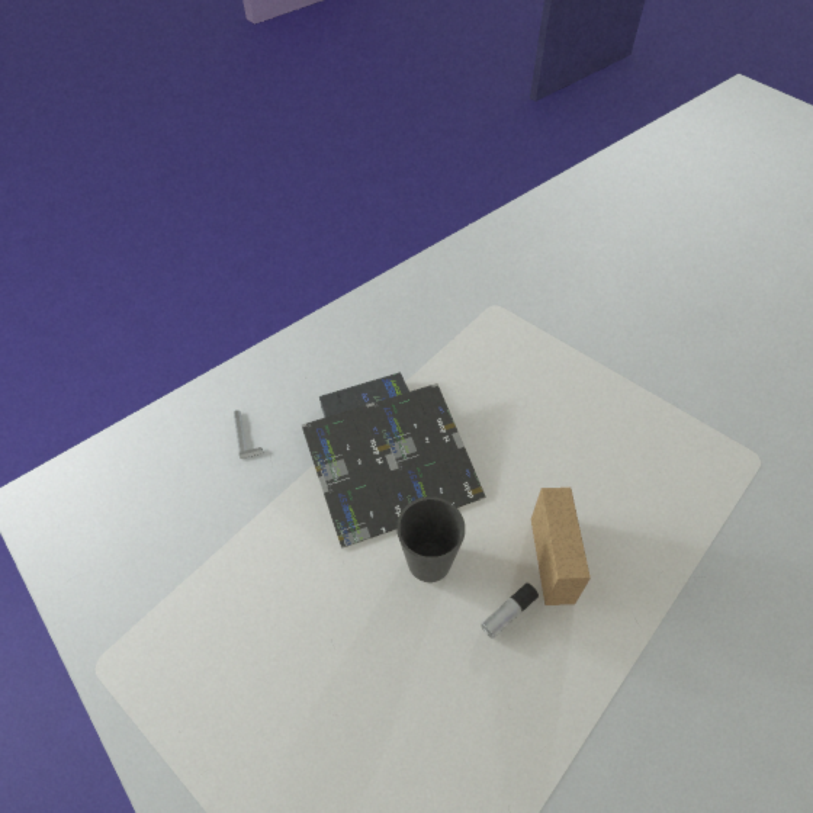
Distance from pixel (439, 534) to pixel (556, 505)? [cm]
12.7 cm
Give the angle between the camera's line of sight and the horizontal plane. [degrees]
54 deg
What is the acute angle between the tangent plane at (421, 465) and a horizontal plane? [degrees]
13 deg
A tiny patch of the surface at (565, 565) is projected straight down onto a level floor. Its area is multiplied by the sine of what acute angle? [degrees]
90 deg
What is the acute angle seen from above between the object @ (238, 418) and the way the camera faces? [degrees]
15 deg
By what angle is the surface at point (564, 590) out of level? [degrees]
90 deg
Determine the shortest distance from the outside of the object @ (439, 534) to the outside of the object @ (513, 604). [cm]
6.0 cm
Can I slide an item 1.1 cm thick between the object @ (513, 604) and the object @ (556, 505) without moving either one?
nope
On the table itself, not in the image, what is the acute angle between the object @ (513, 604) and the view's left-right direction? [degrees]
40 deg
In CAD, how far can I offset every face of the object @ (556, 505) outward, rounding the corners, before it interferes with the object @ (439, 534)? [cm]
8.3 cm
